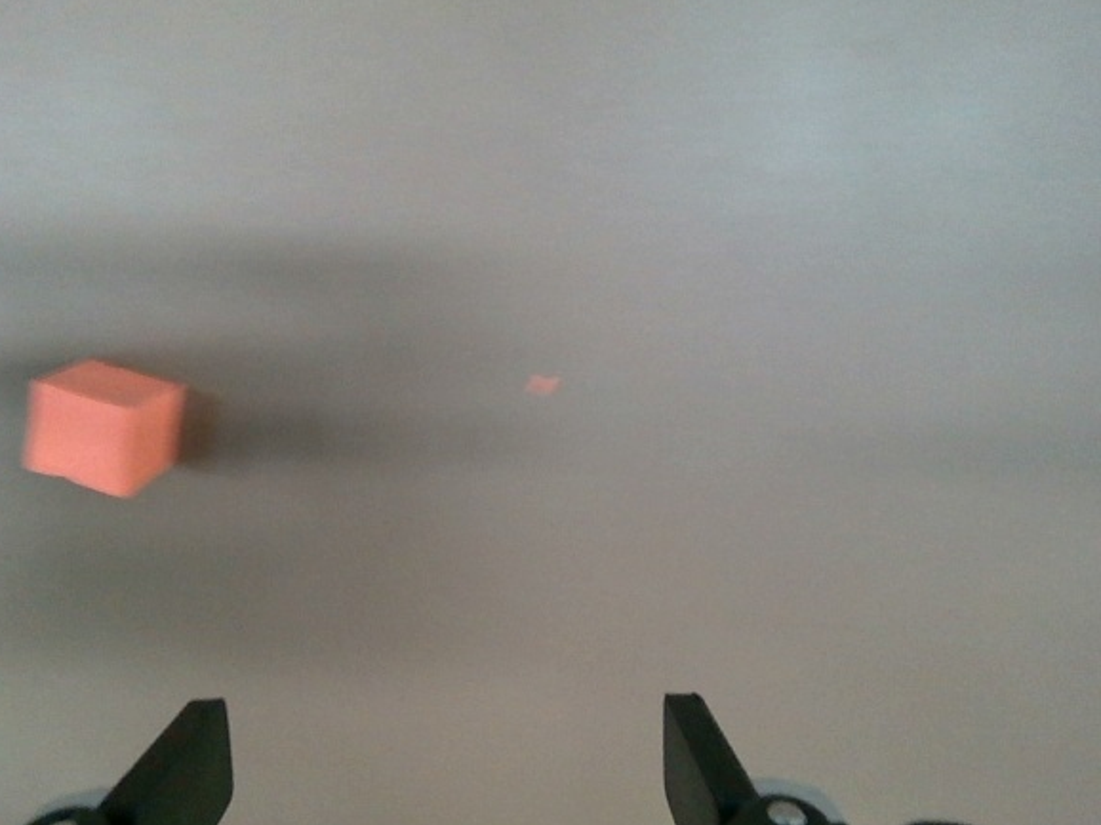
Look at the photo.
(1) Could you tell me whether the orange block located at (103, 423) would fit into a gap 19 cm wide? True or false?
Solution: True.
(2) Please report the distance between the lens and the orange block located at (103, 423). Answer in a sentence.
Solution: The orange block located at (103, 423) appears at a camera distance of 41.9 cm.
